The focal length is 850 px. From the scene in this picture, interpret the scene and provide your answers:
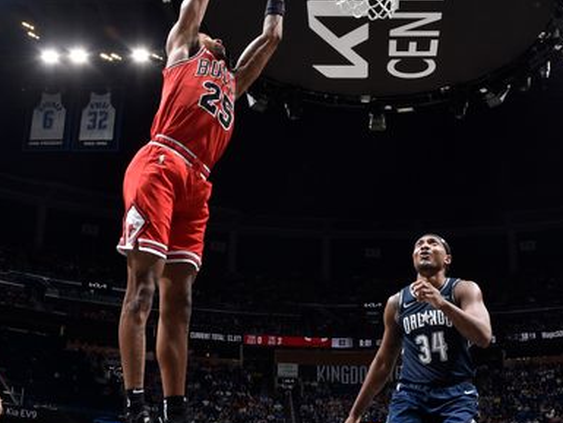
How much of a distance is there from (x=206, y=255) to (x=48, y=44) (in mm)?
14621

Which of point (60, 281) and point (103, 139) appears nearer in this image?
point (103, 139)

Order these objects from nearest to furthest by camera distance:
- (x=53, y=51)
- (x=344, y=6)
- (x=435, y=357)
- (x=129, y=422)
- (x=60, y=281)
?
(x=129, y=422)
(x=435, y=357)
(x=344, y=6)
(x=53, y=51)
(x=60, y=281)

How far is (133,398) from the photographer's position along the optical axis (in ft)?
14.6

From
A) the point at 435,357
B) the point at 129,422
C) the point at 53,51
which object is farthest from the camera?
the point at 53,51

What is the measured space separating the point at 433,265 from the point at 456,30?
6.09 meters

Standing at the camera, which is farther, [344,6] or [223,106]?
[344,6]

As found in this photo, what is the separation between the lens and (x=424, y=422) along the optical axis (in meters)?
5.29

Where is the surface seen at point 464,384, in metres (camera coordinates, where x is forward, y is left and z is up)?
(5.33, -1.17, -1.10)

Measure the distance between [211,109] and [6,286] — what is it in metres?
28.2

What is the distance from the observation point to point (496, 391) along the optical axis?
106ft

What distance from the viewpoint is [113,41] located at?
21990mm

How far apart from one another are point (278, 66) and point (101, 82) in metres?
14.1

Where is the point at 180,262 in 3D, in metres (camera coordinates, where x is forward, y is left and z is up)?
(4.68, 0.53, -0.28)

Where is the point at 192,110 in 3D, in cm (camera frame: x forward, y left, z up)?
(472, 47, 55)

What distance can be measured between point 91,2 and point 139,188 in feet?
56.4

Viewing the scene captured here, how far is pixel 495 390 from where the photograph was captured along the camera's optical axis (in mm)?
32328

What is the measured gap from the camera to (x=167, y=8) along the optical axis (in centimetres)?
1025

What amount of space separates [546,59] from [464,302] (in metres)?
6.53

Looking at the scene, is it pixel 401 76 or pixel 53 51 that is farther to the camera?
pixel 53 51

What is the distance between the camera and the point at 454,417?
5.18 metres

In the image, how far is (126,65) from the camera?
23.7 meters

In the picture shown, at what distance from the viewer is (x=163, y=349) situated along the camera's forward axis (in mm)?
4679
